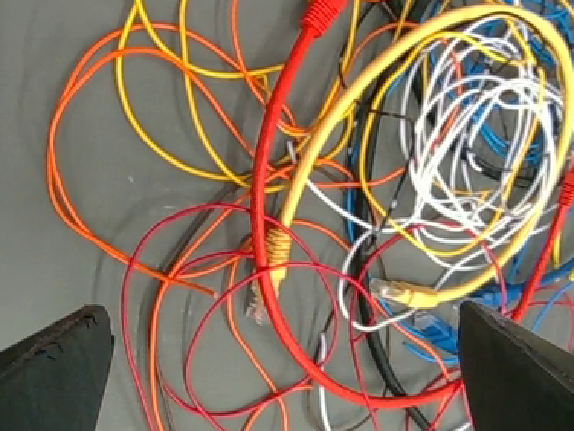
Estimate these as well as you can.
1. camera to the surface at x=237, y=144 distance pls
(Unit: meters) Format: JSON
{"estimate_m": 0.260}
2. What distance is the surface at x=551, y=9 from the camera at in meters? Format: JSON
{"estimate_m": 0.352}
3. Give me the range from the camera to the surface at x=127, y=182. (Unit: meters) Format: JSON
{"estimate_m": 0.237}
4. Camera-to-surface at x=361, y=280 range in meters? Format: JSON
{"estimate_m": 0.299}
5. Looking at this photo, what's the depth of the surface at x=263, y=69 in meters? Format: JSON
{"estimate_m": 0.259}
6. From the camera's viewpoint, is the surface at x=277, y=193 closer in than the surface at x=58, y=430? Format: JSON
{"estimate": false}
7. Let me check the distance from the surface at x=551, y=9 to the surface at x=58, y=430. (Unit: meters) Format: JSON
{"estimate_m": 0.350}
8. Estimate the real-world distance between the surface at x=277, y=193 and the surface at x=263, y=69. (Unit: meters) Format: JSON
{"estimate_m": 0.055}
